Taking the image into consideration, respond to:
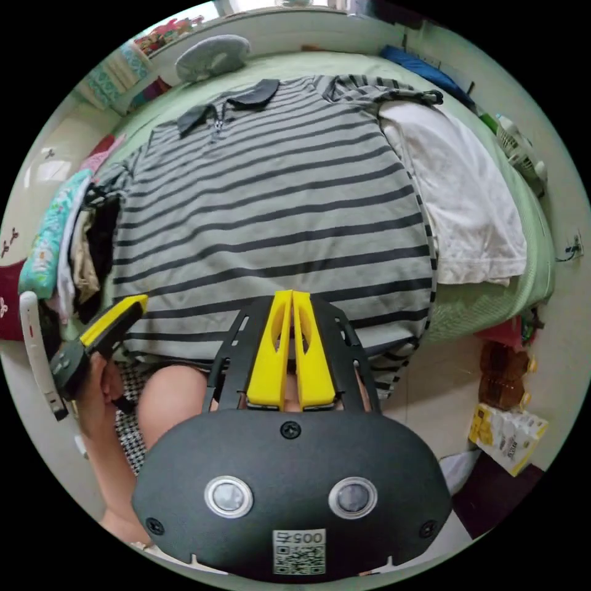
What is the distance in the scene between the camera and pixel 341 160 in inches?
7.33

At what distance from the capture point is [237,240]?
0.202m

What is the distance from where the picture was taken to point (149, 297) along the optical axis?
0.730ft

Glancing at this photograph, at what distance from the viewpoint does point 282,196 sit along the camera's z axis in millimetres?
200

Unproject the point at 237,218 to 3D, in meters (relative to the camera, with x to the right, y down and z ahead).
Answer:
(-0.080, -0.107, 0.207)

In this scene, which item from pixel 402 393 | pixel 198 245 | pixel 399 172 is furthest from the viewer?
pixel 402 393

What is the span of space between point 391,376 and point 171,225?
0.427 meters

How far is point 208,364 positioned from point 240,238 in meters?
0.175

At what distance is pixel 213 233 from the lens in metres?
0.204

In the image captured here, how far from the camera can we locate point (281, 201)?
20.0 cm

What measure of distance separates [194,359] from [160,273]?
0.145 m

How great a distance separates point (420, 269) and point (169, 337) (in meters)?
0.354

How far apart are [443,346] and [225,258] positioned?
0.925 m

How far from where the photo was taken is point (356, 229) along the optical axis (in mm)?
182

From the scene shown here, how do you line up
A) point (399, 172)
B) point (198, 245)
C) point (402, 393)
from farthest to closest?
point (402, 393)
point (198, 245)
point (399, 172)

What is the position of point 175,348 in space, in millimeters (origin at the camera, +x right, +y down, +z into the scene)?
(-188, 77, 218)

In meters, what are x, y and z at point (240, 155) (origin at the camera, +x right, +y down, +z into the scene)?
(-0.094, -0.234, 0.215)

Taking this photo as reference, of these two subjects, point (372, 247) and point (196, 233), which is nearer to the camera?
point (372, 247)

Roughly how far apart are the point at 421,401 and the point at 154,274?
3.470 ft

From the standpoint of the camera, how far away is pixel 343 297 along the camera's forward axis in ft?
0.603

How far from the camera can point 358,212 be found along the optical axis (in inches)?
7.15

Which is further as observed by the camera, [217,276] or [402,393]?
[402,393]

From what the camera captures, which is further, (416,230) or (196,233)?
(196,233)
